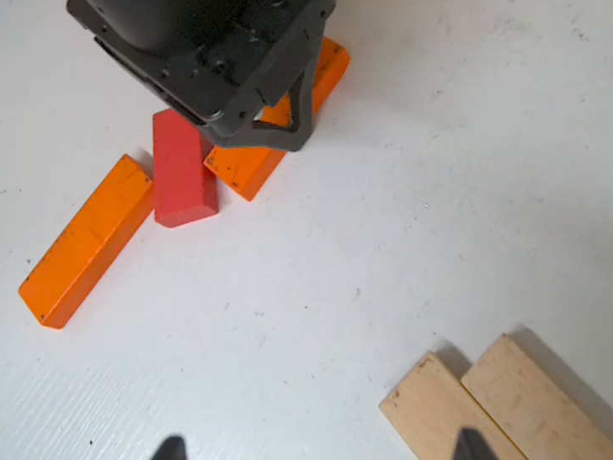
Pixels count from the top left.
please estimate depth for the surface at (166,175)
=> 294 millimeters
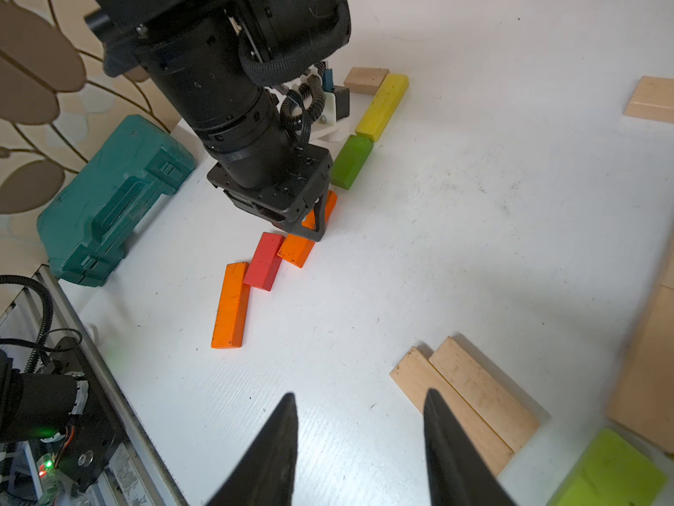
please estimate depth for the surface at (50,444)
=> 346 millimeters
